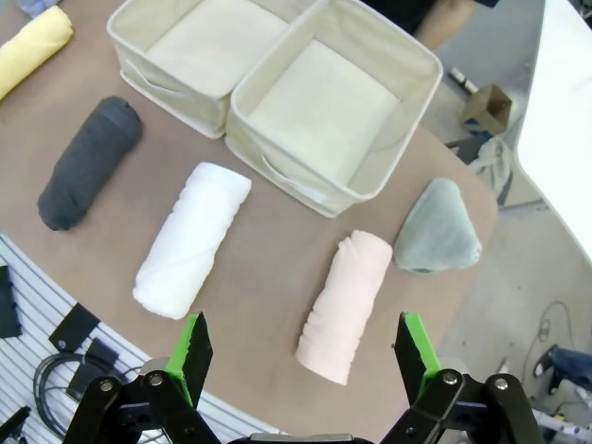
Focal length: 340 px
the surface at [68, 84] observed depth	470 millimetres.
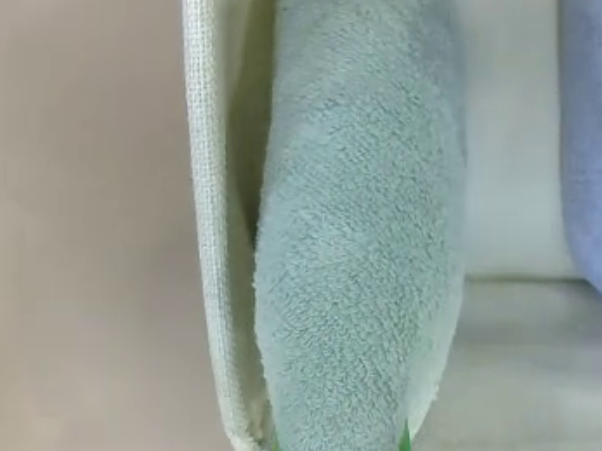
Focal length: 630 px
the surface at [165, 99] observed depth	294 millimetres.
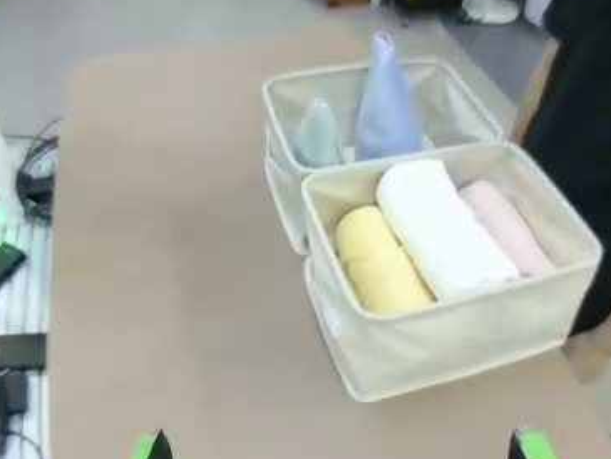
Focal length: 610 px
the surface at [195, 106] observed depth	1041 millimetres.
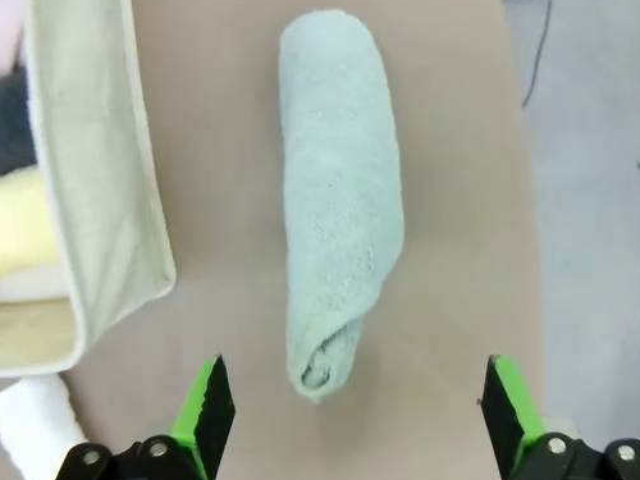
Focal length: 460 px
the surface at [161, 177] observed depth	354 millimetres.
